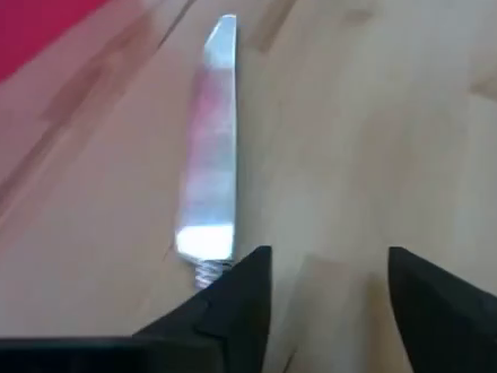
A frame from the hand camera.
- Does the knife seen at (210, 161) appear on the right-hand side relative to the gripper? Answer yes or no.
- No
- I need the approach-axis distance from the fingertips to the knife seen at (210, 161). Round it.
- Approximately 3 cm
